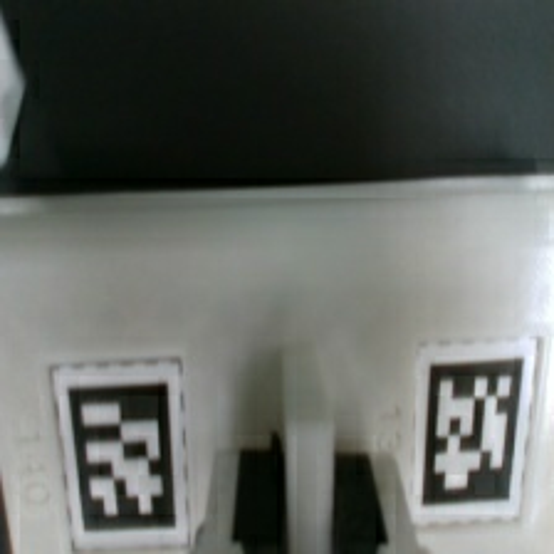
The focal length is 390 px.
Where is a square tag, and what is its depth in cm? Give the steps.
Pixel: (122, 429)
Endpoints: (65, 457), (184, 452)
Apparent size = √((184 − 65)² + (457 − 452)²) = 119 px
Real size ≈ 2.5 cm
Distance from the camera = focal length × real size / apparent size = 390 × 2.5 / 119 = 8.2 cm
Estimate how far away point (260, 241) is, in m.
0.08
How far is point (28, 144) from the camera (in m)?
0.10
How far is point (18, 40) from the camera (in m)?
0.09
